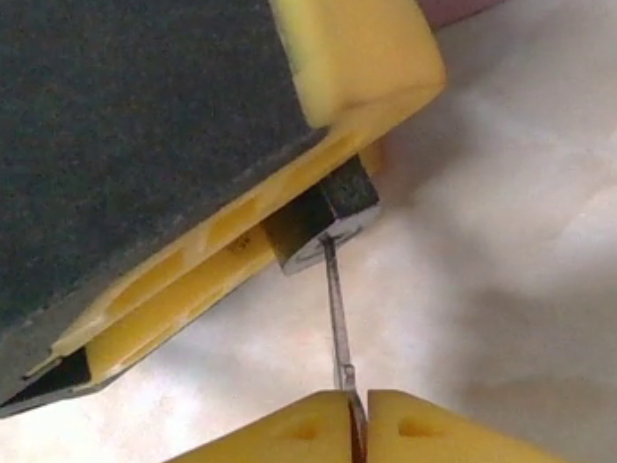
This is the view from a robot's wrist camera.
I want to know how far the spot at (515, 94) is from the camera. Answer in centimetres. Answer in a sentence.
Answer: That's 11.6 centimetres.
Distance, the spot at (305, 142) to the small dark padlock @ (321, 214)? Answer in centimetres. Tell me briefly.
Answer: Just about 2.9 centimetres.
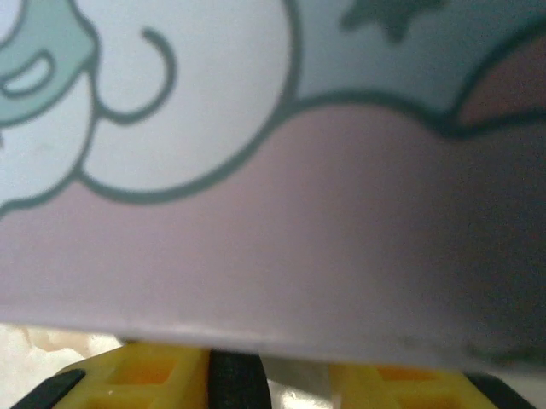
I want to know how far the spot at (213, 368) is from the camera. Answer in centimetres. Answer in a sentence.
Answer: That's 7.6 centimetres.
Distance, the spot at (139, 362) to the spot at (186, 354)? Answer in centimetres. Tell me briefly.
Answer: Just about 1.0 centimetres.
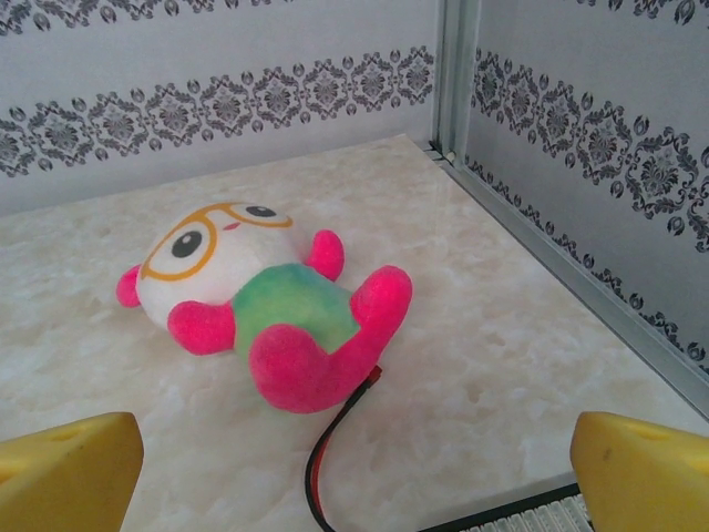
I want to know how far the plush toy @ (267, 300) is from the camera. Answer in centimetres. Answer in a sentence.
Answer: That's 25.8 centimetres.
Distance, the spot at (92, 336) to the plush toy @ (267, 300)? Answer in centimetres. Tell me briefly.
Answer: Just about 17.1 centimetres.
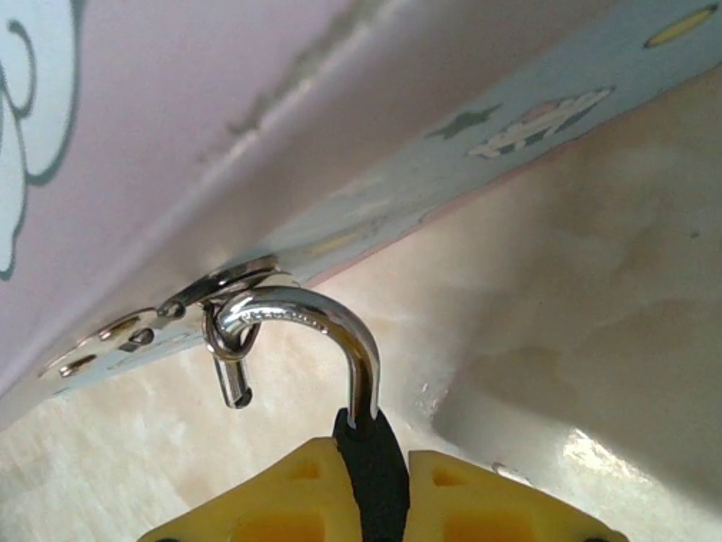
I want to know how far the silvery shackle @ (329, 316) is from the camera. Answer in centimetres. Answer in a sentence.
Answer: That's 8.2 centimetres.
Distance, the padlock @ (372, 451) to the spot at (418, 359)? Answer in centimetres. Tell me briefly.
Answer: Just about 3.7 centimetres.
